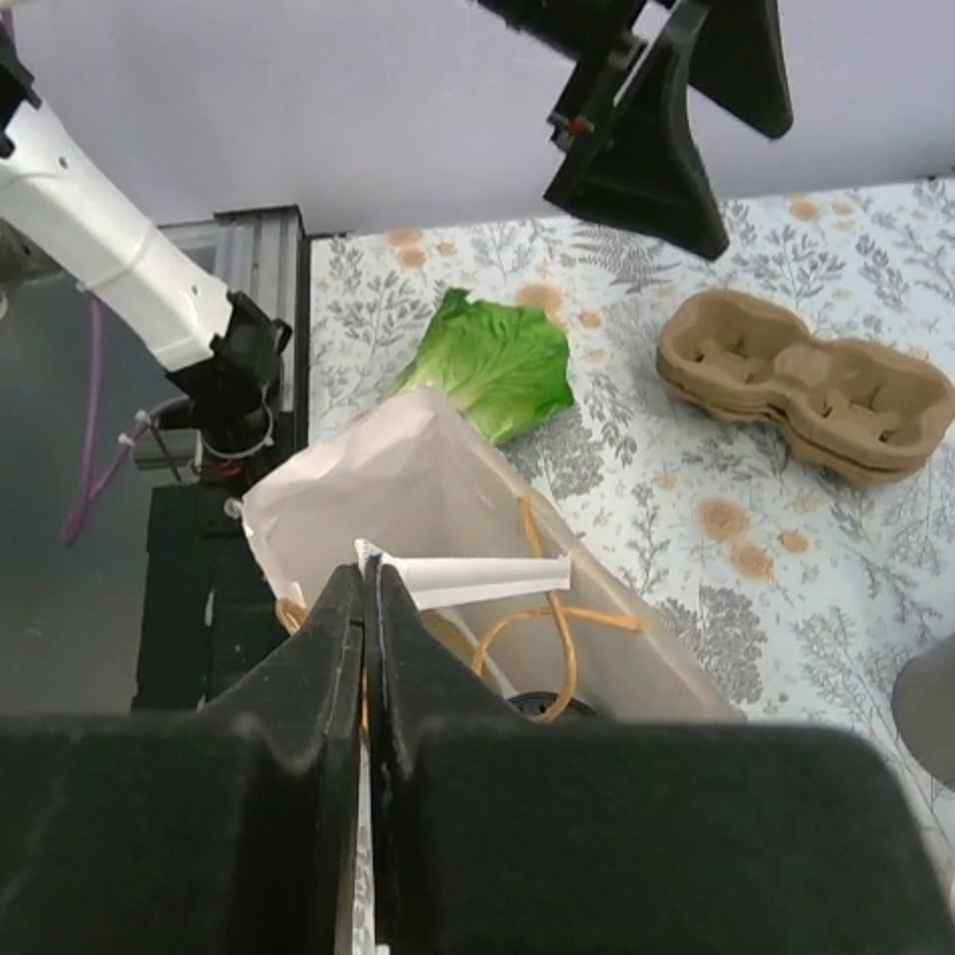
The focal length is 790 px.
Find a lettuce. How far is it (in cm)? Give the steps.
Location: (498, 359)
Edge pixels: (425, 334), (574, 402)
Apparent size = sqrt((574 - 425)^2 + (402 - 334)^2) = 164 px
Actual size: about 13.6 cm
Depth = focal length * actual size / apparent size = 790 * 13.6 / 164 = 65.5 cm
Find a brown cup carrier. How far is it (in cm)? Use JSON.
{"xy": [861, 410], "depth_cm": 63.2}
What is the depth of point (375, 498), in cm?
42.6
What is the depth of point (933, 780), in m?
0.52
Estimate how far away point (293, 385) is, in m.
0.74
